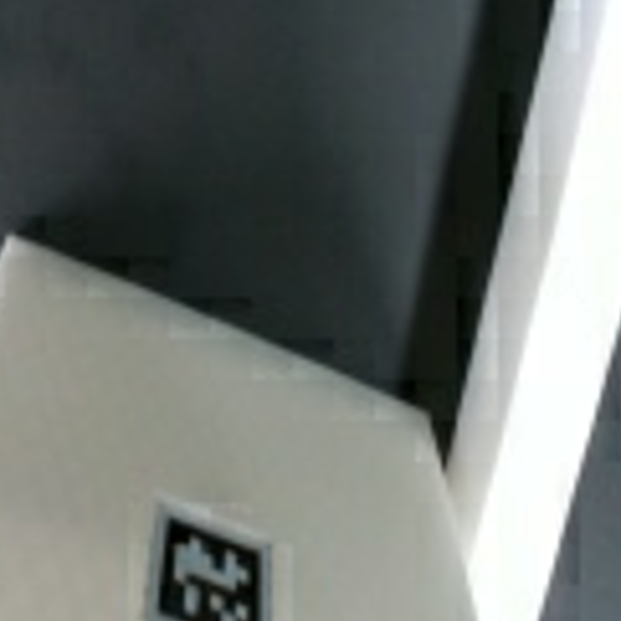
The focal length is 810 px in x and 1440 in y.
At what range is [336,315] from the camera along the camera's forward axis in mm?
227

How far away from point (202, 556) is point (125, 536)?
0.016m

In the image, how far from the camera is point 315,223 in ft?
0.724

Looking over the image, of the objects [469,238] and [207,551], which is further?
[469,238]

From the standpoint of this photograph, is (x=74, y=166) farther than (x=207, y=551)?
Yes

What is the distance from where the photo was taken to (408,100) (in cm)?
21.5

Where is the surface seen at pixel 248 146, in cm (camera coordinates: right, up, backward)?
(-1.6, 2.4, -21.5)

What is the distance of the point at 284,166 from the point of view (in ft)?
0.712

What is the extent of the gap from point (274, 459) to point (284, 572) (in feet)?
0.090

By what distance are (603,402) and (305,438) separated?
3.62 inches

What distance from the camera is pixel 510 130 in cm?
21.9

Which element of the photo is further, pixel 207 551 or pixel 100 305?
pixel 100 305

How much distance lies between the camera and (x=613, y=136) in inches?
7.48

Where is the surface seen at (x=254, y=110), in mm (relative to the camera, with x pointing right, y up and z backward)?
(-15, 30, -213)

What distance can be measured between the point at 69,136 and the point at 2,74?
1.9 cm

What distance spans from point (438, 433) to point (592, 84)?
0.074 meters

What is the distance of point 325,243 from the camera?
222 mm

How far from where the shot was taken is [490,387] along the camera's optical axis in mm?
217

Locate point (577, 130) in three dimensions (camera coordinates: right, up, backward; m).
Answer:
(0.061, 0.023, -0.191)

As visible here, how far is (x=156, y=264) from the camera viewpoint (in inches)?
8.68

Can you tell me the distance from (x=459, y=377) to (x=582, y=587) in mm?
57
